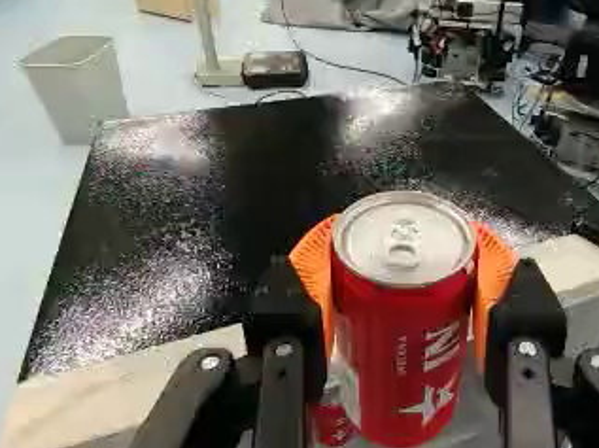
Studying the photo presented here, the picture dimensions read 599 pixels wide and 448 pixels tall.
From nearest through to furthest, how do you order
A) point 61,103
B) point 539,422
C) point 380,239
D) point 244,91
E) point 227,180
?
point 539,422
point 380,239
point 227,180
point 61,103
point 244,91

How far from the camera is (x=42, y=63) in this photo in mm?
2007

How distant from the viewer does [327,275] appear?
16.8 cm

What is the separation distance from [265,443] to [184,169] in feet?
1.362

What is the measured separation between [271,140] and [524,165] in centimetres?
28.3

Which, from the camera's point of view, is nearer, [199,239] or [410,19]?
[199,239]

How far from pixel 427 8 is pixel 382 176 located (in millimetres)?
2155

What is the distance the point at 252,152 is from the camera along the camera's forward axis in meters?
0.512

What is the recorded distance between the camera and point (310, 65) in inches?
107.41

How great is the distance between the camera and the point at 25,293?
1.521 m

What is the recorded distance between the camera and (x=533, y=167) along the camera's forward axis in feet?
1.437

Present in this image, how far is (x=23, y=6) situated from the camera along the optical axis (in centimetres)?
391.4

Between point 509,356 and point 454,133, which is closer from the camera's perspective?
point 509,356

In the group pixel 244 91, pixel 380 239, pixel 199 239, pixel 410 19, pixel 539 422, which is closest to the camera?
pixel 539 422

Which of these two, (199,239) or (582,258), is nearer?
(582,258)

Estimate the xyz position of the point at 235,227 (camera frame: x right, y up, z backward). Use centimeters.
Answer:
(-5.2, -0.2, -42.0)

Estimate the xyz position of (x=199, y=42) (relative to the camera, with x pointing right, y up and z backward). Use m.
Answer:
(-0.660, 1.224, -3.152)

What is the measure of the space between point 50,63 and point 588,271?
220.6cm

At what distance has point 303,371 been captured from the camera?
131 millimetres

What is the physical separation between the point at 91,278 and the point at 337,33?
311.9cm

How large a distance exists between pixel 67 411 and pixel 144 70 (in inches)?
108.46

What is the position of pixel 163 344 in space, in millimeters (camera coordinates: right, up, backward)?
(-84, -77, -335)

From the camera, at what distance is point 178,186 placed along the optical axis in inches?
18.83
